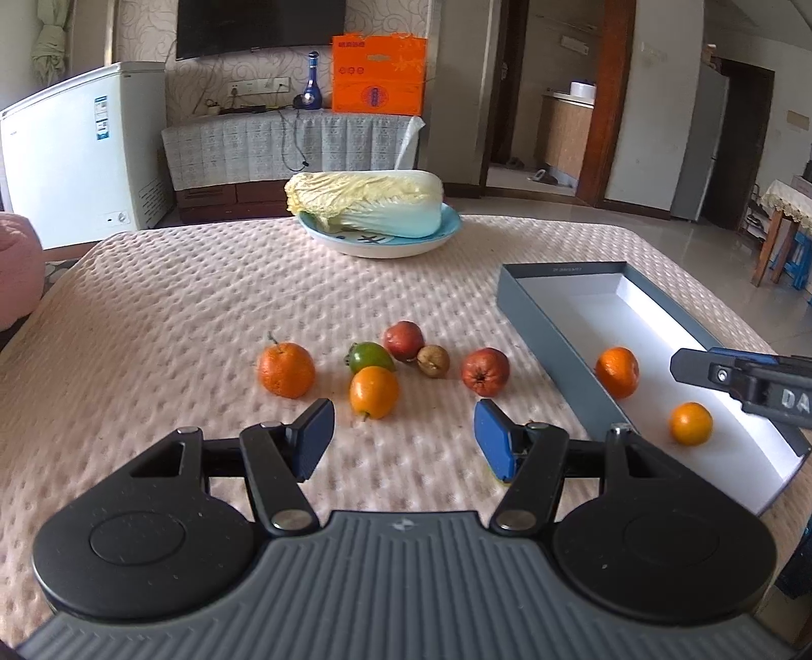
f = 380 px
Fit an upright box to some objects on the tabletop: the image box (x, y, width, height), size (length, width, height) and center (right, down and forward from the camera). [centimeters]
- red fruit: [461, 347, 49, 51], [3.3, 2.0, 3.0], [5.4, 3.3, 26.0] cm

